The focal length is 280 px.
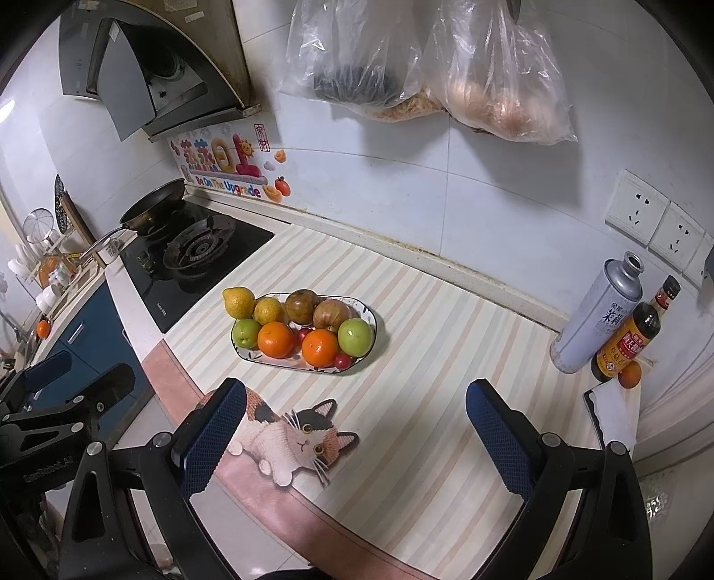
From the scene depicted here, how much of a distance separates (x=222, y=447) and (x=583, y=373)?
0.57 meters

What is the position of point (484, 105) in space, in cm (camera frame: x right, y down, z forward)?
(13.0, -19.7, 20.0)

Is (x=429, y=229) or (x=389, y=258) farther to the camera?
(x=389, y=258)

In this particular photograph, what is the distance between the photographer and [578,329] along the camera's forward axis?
1.085 ft

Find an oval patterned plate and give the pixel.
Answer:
(369, 312)

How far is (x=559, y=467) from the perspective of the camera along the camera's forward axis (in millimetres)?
49

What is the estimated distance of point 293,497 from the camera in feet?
1.07

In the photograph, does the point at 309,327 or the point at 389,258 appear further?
the point at 389,258

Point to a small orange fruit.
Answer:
(629, 375)

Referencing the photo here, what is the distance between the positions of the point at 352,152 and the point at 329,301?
292 millimetres

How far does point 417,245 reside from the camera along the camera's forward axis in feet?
1.84

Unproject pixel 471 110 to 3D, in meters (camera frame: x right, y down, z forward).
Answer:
(0.119, -0.197, 0.212)

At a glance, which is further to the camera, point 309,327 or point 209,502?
point 209,502

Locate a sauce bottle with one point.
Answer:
[629,341]

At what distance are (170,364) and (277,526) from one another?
40.2cm

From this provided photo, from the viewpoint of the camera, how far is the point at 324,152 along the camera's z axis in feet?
1.69

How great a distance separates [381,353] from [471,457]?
233 mm

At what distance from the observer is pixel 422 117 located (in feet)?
1.13

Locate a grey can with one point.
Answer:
[596, 319]

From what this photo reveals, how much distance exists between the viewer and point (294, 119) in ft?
1.59

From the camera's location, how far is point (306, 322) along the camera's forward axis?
488mm
